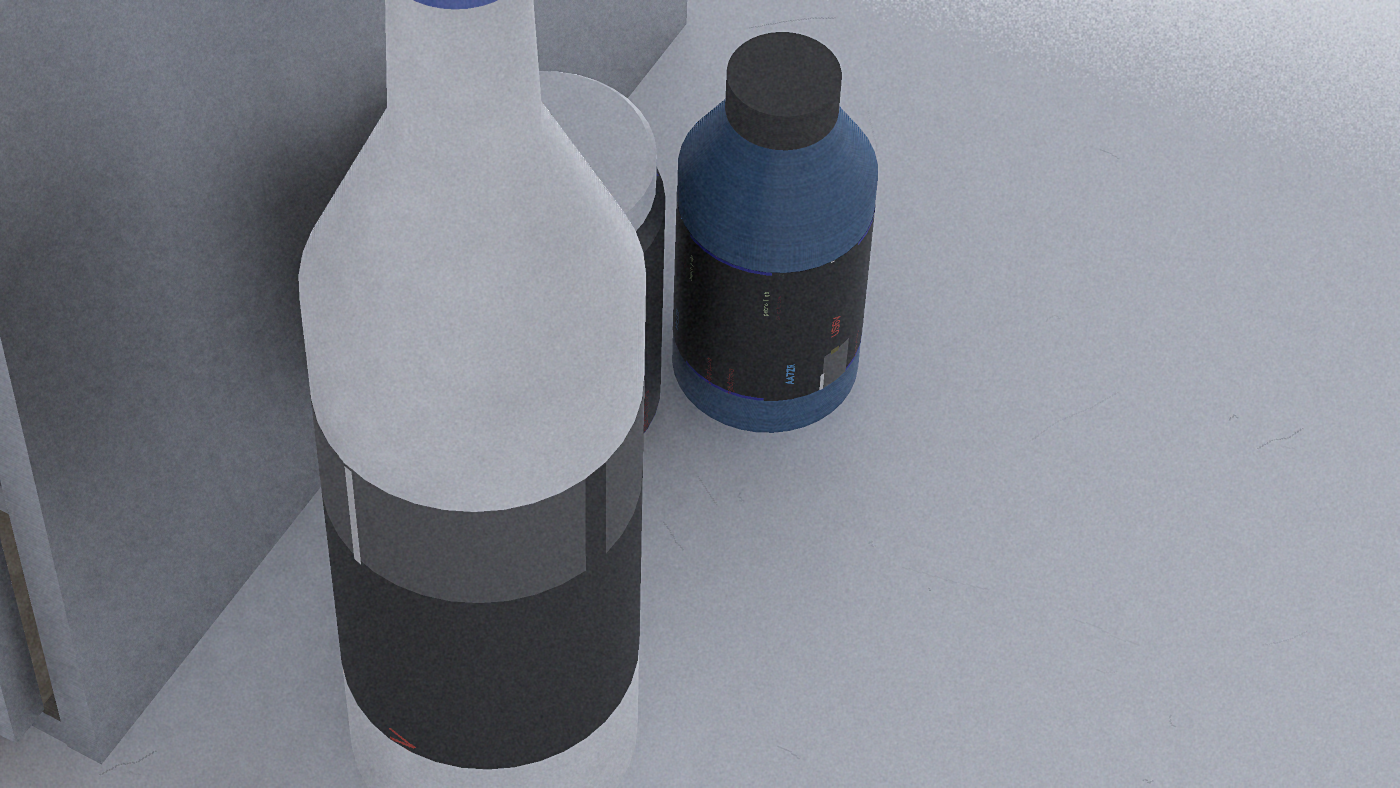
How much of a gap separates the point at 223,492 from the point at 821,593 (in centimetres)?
16.5

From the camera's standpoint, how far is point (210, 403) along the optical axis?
80.8 cm

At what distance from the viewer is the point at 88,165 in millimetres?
701

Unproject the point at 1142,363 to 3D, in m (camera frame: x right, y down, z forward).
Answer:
(0.128, -0.009, 0.930)

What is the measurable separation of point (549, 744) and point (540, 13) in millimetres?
219

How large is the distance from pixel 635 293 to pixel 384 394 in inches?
2.33

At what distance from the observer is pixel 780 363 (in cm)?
88.6

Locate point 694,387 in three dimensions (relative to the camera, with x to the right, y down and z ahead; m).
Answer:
(-0.002, -0.002, 0.910)

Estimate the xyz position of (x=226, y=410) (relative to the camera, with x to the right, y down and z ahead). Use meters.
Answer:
(-0.121, 0.004, 0.818)

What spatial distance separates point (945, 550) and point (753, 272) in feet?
0.322

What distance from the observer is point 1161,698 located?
33.86 inches

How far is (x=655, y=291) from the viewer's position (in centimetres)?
86.0

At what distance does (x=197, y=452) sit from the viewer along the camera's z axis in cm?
81.3

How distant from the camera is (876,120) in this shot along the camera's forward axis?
98.5cm

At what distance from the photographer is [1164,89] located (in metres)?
0.996

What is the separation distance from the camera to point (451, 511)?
2.323 feet

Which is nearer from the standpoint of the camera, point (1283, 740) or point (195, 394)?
point (195, 394)

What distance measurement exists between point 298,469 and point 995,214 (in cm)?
22.9

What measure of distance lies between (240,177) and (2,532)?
0.105 meters
